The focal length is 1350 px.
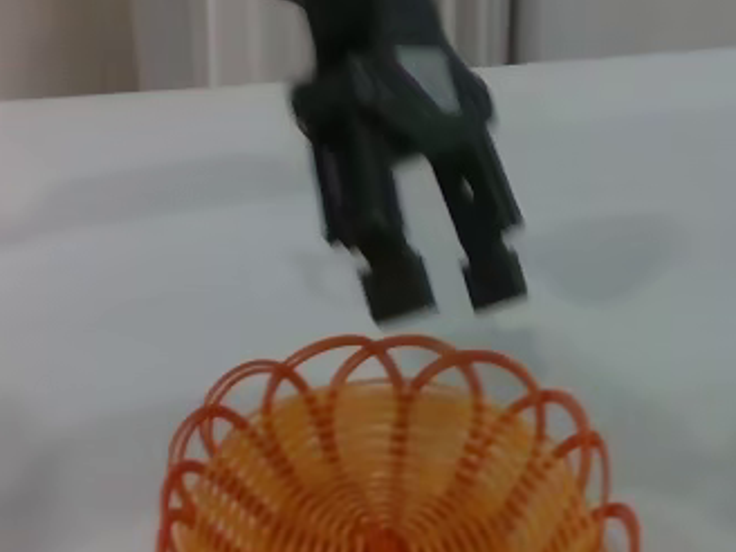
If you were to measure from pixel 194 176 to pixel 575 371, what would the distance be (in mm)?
265

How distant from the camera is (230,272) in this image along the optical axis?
0.586 metres

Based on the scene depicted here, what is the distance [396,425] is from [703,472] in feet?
0.338

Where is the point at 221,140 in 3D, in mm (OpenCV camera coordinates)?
(-79, -73, 742)

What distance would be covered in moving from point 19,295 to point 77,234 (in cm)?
6.3

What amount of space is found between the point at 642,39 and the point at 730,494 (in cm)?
85.9

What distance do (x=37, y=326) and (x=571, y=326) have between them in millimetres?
212

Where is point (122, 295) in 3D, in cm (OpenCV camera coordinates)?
(-10.2, 0.8, 56.8)

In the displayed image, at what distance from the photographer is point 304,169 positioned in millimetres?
698

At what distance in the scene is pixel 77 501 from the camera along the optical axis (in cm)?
43.1

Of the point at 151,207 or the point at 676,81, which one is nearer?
the point at 151,207

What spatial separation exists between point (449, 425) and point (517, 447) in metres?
0.025

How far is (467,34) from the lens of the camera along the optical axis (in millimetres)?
1589

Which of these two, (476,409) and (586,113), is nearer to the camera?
(476,409)

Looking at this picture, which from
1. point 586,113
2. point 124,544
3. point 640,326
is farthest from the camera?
point 586,113

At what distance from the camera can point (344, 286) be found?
57.3 centimetres

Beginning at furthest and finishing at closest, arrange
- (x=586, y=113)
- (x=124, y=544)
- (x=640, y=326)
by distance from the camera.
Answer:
(x=586, y=113), (x=640, y=326), (x=124, y=544)

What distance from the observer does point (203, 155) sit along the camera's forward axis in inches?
28.35

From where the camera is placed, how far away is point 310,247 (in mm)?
610

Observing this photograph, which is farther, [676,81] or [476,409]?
[676,81]

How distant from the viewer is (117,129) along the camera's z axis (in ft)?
2.491

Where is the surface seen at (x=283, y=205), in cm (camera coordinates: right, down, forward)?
(-4.0, -3.4, 65.7)

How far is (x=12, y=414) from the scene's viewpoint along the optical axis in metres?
0.481
